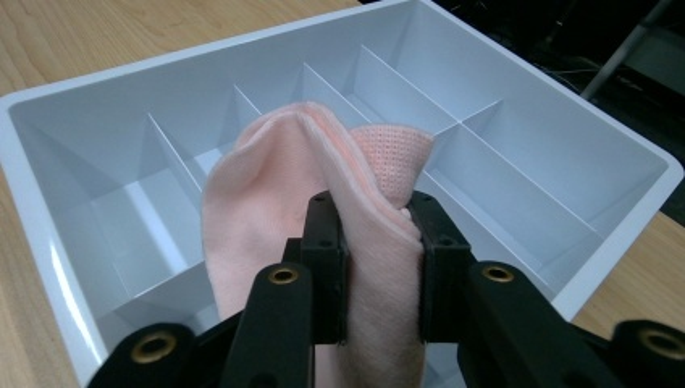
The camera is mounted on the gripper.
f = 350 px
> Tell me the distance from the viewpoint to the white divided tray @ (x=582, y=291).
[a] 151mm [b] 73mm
a
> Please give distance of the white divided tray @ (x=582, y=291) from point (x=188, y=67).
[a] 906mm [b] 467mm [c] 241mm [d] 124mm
c
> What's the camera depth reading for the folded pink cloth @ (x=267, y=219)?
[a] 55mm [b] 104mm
b
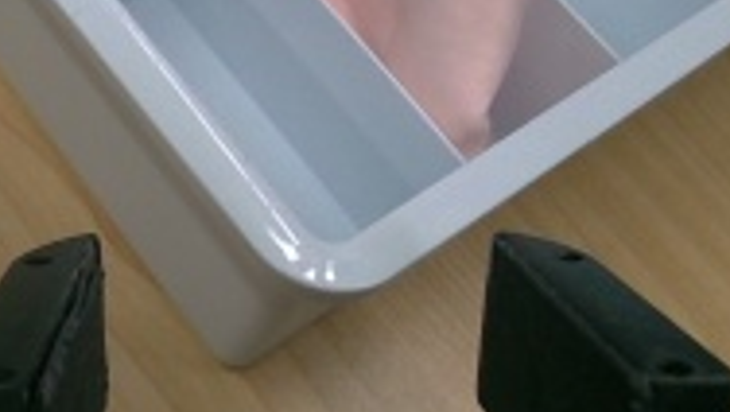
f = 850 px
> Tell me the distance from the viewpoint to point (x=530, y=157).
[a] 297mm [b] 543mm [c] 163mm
c
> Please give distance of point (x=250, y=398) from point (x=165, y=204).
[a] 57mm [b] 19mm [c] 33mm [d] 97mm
a
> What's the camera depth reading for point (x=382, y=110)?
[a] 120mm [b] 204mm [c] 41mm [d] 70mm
b
